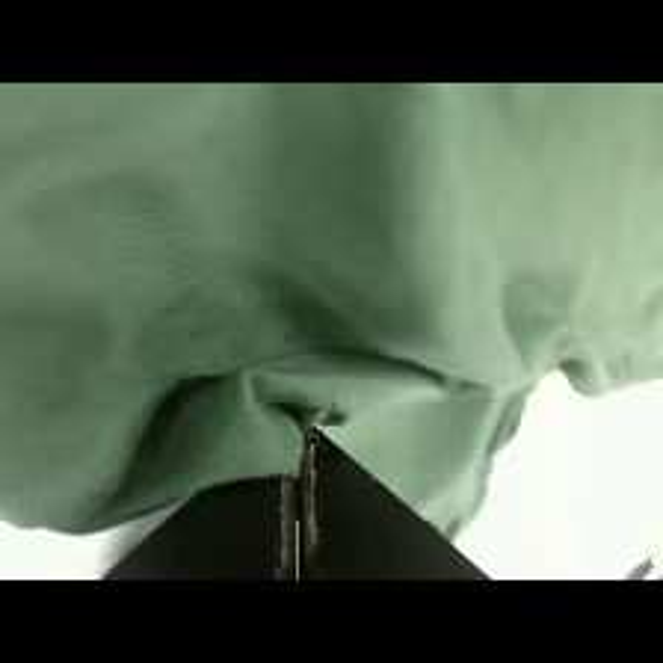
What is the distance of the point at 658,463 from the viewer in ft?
1.430

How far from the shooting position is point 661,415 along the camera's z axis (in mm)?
387
